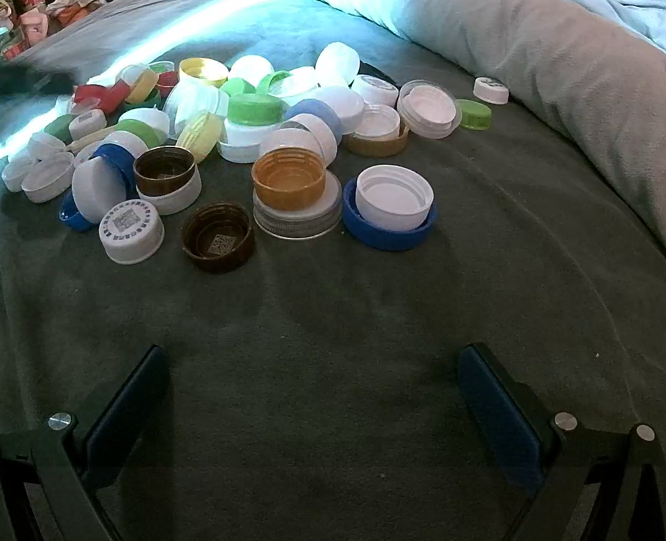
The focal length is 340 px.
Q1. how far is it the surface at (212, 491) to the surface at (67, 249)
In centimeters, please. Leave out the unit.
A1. 12.6

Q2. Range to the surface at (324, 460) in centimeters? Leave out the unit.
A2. 8.9

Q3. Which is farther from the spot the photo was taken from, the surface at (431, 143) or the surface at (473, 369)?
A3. surface at (431, 143)

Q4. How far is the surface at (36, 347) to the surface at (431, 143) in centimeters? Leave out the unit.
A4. 21.8

